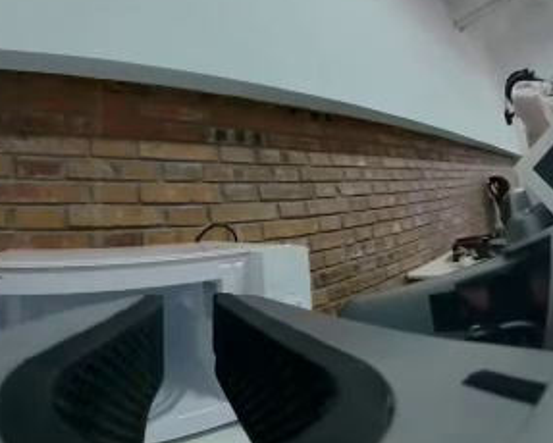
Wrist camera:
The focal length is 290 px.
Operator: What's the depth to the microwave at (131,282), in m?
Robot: around 0.303 metres
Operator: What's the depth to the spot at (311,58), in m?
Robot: around 0.875 metres
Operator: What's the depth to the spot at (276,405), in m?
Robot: around 0.087 metres
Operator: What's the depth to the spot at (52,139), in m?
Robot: around 0.529 metres
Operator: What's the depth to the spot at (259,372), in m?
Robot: around 0.094 metres
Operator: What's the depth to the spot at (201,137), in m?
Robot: around 0.784 metres
